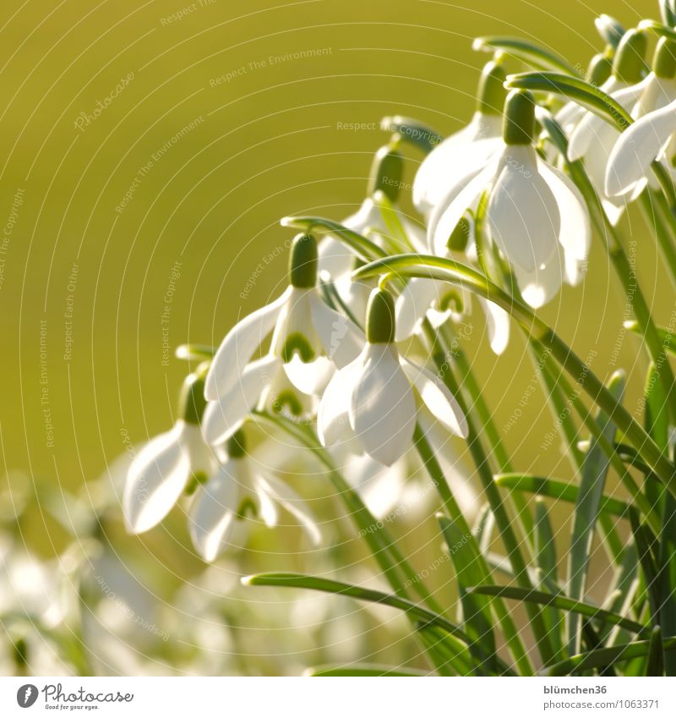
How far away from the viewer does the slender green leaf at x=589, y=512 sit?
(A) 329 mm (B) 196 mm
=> (B) 196 mm
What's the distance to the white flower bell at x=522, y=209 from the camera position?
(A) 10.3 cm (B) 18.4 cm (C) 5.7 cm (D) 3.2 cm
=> (B) 18.4 cm
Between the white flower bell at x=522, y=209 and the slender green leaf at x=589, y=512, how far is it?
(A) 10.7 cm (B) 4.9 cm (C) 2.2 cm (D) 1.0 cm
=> (B) 4.9 cm
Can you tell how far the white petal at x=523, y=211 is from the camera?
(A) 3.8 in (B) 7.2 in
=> (B) 7.2 in
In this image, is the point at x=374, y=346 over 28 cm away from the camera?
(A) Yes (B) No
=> (B) No
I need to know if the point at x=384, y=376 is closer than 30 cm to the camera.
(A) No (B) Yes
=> (B) Yes
